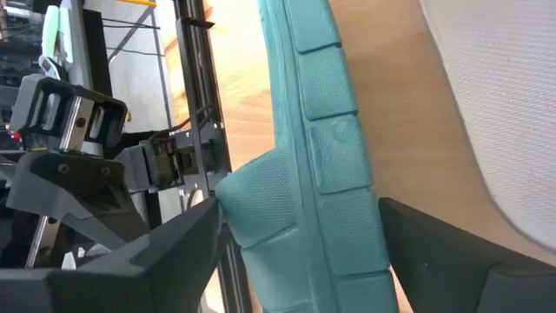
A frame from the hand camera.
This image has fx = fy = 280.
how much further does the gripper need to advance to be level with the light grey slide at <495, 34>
Roughly 1.6 cm.
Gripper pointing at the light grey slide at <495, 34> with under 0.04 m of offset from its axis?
nope
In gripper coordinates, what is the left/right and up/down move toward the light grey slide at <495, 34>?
Right by 7.1 cm, then up by 6.2 cm.
